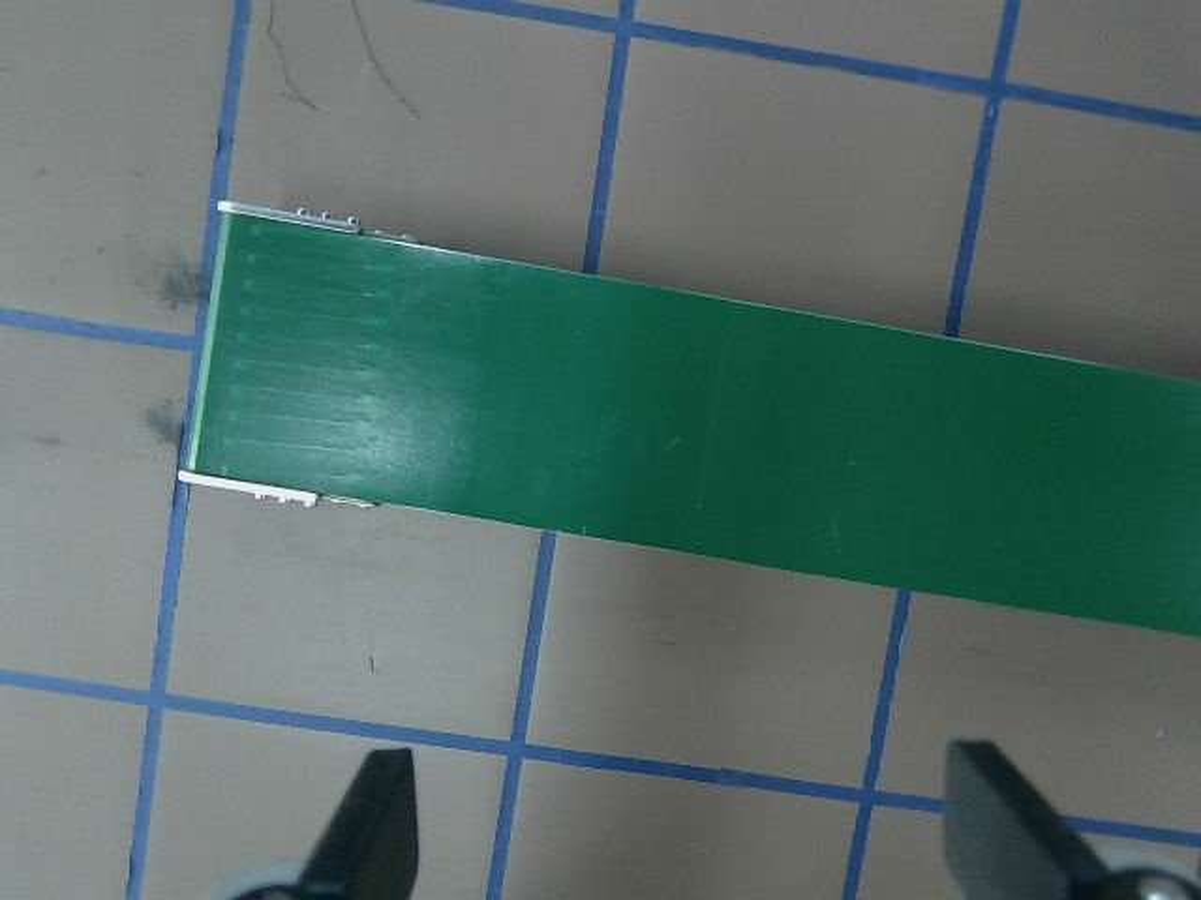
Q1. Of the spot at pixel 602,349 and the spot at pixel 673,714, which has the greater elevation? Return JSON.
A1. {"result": "spot at pixel 602,349"}

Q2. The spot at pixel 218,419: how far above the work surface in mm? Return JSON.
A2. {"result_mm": 70}

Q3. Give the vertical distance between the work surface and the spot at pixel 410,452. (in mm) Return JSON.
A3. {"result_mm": 70}

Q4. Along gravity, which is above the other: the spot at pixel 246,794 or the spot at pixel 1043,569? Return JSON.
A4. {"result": "spot at pixel 1043,569"}

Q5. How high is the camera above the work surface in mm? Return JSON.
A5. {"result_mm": 575}

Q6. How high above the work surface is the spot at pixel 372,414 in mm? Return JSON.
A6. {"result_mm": 70}

